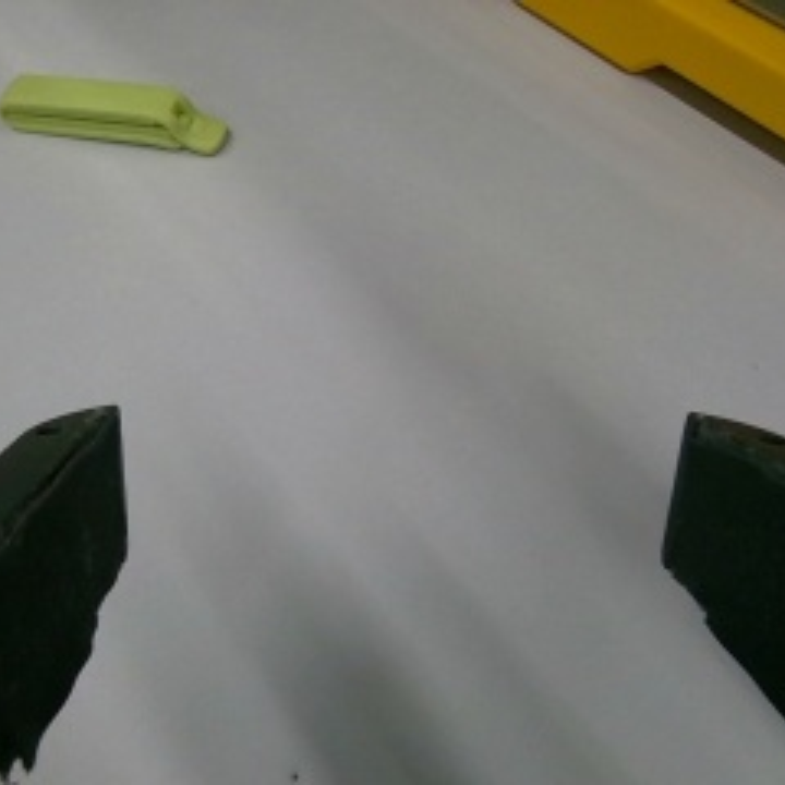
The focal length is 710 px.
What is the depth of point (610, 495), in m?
0.147
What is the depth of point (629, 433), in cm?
15.4
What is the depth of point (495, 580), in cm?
13.9
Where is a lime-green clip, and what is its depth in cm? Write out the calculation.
Location: (125, 112)
Edges: (2, 98), (223, 124)
Span in the image = sqrt((223 - 2)^2 + (124 - 98)^2) = 223 px
Physical span: about 6.3 cm
Depth = focal length * physical span / span in the image = 710 * 6.3 / 223 = 20.1 cm
